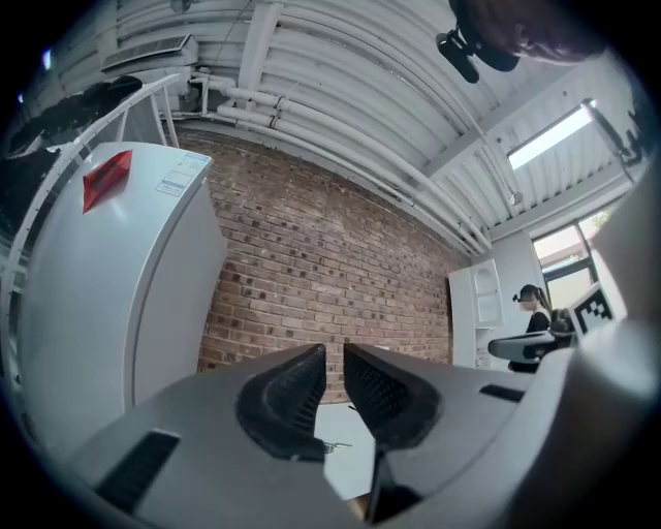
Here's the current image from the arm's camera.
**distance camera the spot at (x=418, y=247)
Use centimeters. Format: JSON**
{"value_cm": 156.2}

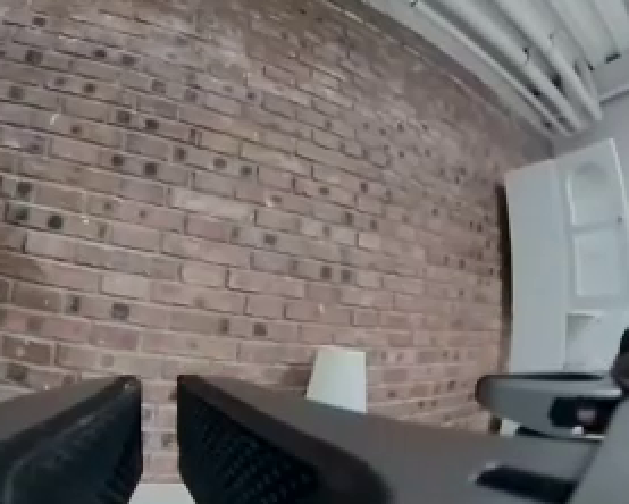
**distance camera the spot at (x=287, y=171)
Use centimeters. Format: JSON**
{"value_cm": 99.3}

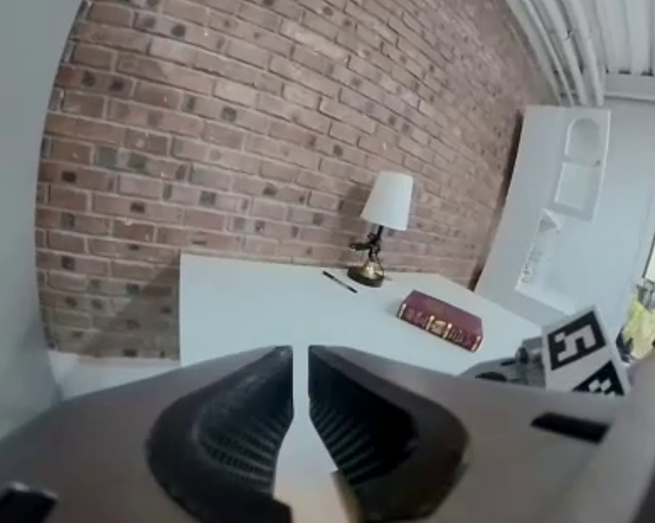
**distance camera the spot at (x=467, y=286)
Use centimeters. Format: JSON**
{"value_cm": 168.3}

